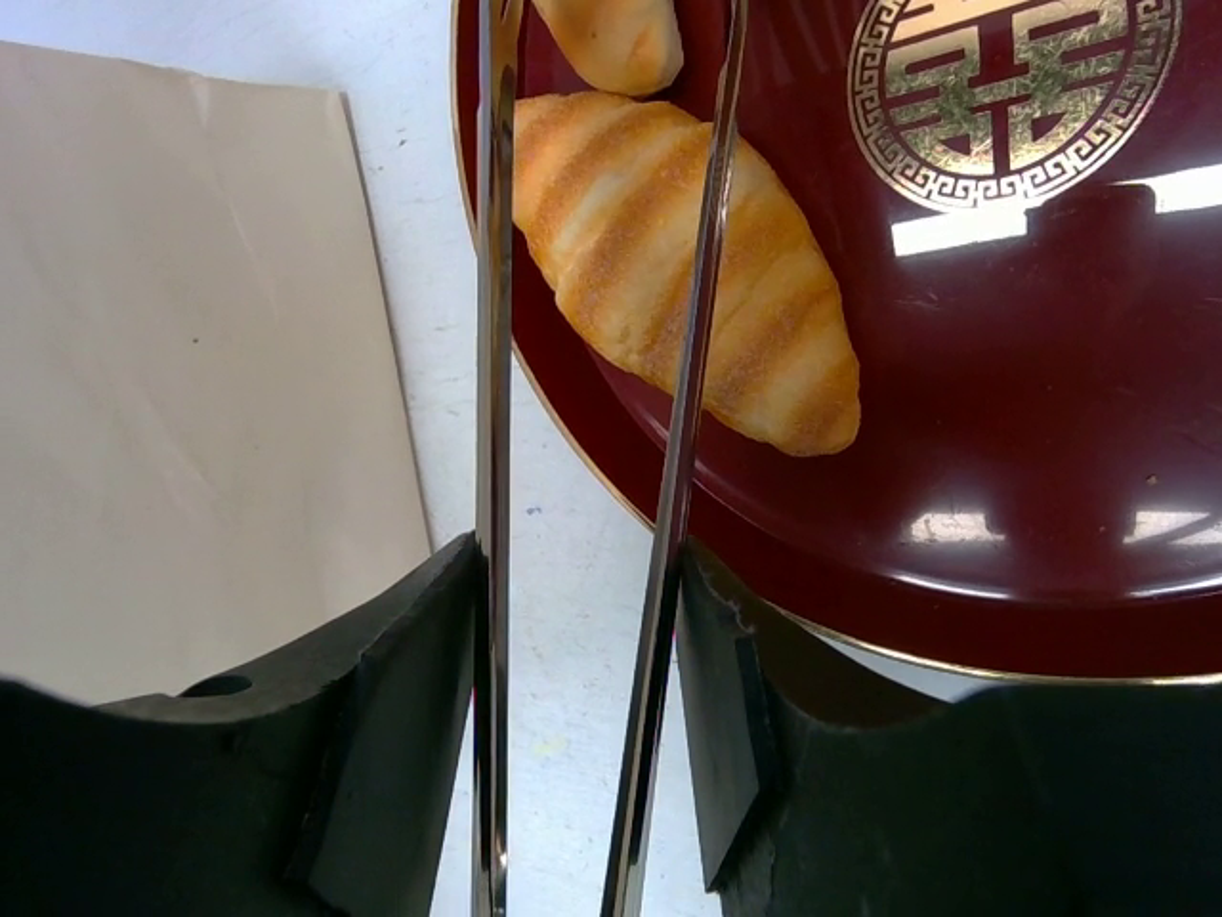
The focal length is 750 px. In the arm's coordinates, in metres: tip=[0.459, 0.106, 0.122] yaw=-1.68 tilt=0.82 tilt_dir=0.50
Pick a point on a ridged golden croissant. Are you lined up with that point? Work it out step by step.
Ridged golden croissant: at (621, 46)
Where the gripper would land if it went straight down: (760, 458)
Error right in the picture ≈ -0.036 m
Error up in the picture ≈ 0.114 m
Picture right, in the arm's axes = (cos(yaw), sin(yaw)) = (cos(-1.68), sin(-1.68)) = (-0.109, -0.994)
Picture up, in the arm's axes = (-sin(yaw), cos(yaw)) = (0.994, -0.109)
Move = error right × picture right + error up × picture up = -0.036 × (-0.109, -0.994) + 0.114 × (0.994, -0.109) = (0.117, 0.023) m
New position = tip + move = (0.459, 0.106) + (0.117, 0.023) = (0.576, 0.129) m
Distance to move = √(0.117² + 0.023²) = 0.119 m
Lined up (within 0.02 m)? 0.119 ≥ 0.02, so no
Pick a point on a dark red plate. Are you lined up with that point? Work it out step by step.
Dark red plate: at (999, 167)
Where the gripper would land if it went straight down: (760, 458)
Error right in the picture ≈ 0.058 m
Error up in the picture ≈ 0.081 m
Picture right, in the arm's axes = (cos(yaw), sin(yaw)) = (cos(-1.68), sin(-1.68)) = (-0.109, -0.994)
Picture up, in the arm's axes = (-sin(yaw), cos(yaw)) = (0.994, -0.109)
Move = error right × picture right + error up × picture up = 0.058 × (-0.109, -0.994) + 0.081 × (0.994, -0.109) = (0.074, -0.066) m
New position = tip + move = (0.459, 0.106) + (0.074, -0.066) = (0.533, 0.040) m
Distance to move = √(0.074² + (-0.066)²) = 0.099 m
Lined up (within 0.02 m)? 0.099 ≥ 0.02, so no
